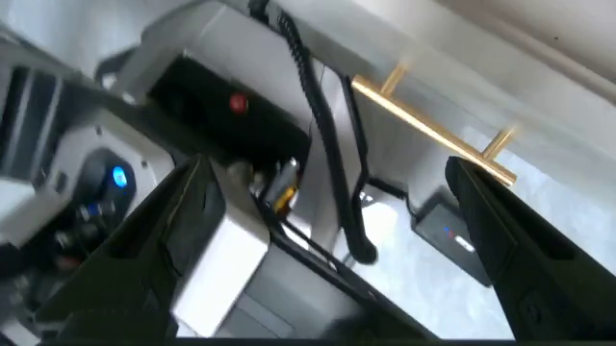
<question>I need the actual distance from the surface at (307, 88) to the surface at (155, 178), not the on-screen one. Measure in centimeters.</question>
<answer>around 23.9 centimeters</answer>
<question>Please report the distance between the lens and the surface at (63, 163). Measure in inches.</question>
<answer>around 11.9 inches</answer>
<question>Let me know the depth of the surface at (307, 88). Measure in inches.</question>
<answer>around 17.3 inches</answer>
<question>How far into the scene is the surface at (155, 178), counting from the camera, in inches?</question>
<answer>around 11.4 inches</answer>
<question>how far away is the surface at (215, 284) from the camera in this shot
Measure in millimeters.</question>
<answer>around 273 millimeters</answer>
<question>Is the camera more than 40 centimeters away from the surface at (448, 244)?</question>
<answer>yes</answer>
